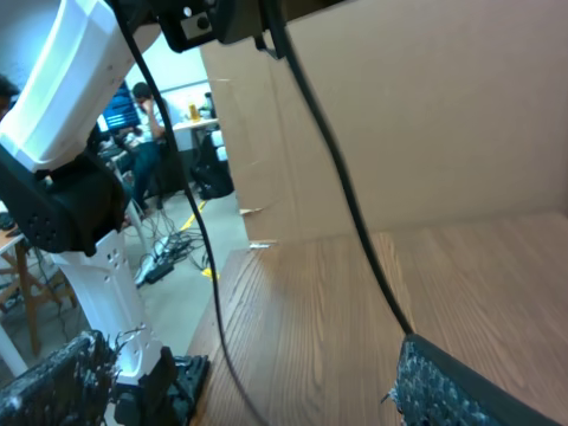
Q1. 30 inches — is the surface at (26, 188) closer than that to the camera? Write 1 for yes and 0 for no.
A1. 1

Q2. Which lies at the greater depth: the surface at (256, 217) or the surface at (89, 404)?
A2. surface at (256, 217)

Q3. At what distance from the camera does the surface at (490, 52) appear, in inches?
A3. 31.6

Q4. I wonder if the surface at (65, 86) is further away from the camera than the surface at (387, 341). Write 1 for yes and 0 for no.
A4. 0

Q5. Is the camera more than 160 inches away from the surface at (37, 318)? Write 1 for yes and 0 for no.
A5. 0

